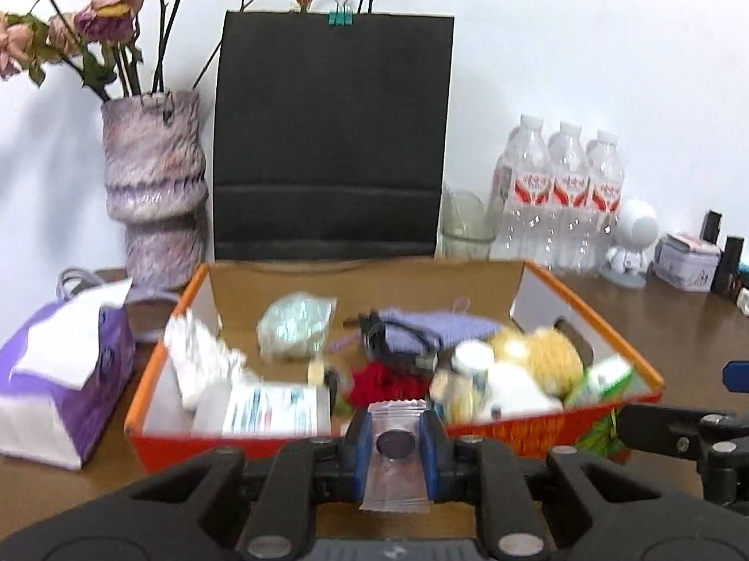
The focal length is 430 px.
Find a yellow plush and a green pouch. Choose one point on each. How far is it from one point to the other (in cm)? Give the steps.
Yellow plush: at (538, 352), depth: about 31.5 cm
Green pouch: at (296, 326), depth: about 33.9 cm
Offset in the image plane: about 18.9 cm
Depth offset = 33.9 - 31.5 = 2.4 cm
Total distance = sqrt(offset in the image plane^2 + depth offset^2) = sqrt(18.9^2 + 2.4^2) = 19.1 cm
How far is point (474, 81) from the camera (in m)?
0.515
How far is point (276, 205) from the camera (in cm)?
45.1
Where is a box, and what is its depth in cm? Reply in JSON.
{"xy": [169, 450], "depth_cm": 18.8}
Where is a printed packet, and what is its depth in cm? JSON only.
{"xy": [267, 415], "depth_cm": 24.5}
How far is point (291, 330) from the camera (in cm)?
33.7
